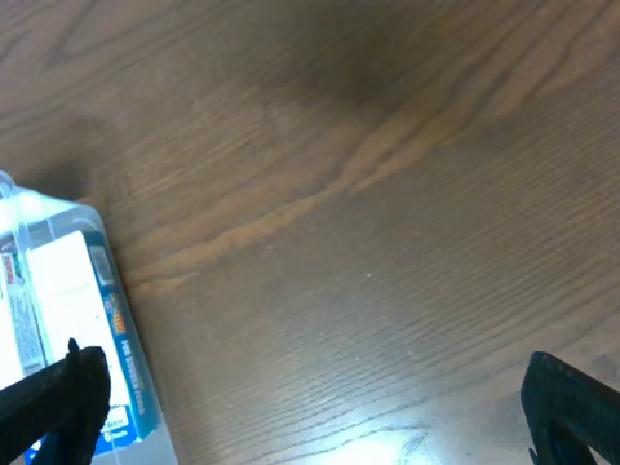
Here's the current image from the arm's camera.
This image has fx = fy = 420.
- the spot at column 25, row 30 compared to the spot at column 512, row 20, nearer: spot at column 512, row 20
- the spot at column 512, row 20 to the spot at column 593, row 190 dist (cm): 13.8
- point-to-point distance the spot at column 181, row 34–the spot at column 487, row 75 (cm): 25.5
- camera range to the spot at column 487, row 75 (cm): 30.7
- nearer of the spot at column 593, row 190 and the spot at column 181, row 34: spot at column 593, row 190
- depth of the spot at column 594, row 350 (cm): 28.2
